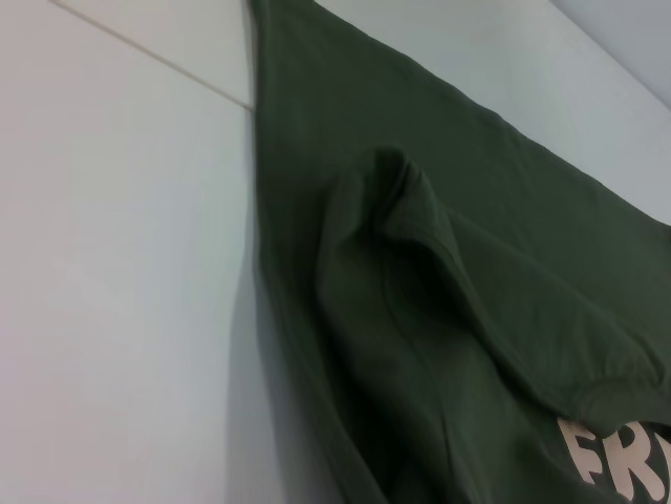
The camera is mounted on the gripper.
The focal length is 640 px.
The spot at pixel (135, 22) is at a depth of 30.3 cm.
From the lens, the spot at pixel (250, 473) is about 21.6 cm away.
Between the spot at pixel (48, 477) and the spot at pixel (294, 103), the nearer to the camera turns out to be the spot at pixel (48, 477).
